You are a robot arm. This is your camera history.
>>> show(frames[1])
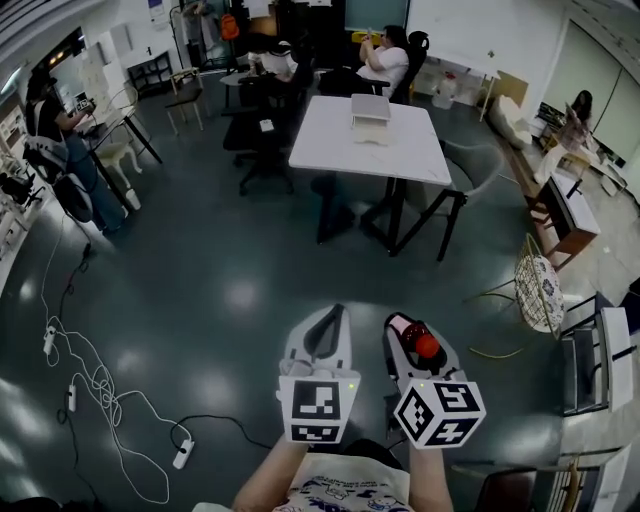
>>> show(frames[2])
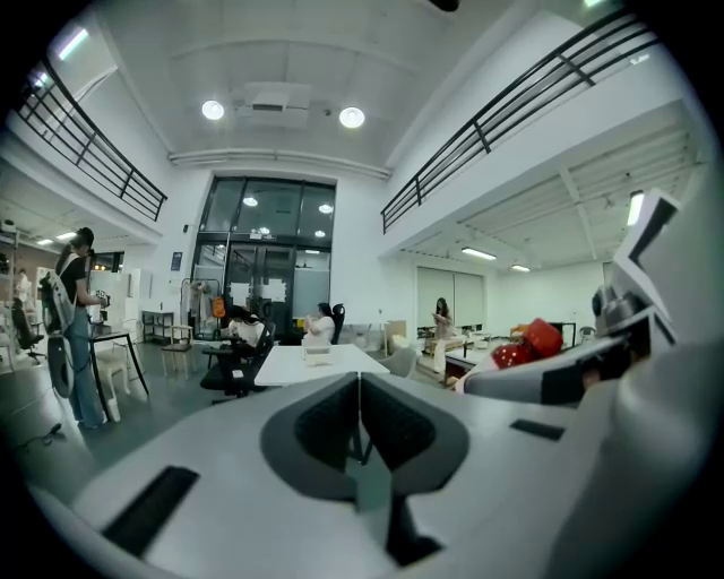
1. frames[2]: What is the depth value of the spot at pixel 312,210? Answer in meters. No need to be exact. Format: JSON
{"value_m": 4.2}
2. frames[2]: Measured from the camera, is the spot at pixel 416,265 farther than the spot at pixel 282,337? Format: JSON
{"value": true}
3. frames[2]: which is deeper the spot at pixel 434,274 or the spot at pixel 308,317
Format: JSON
{"value": "spot at pixel 434,274"}
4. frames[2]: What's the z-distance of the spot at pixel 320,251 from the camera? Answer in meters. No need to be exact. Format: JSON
{"value_m": 4.2}
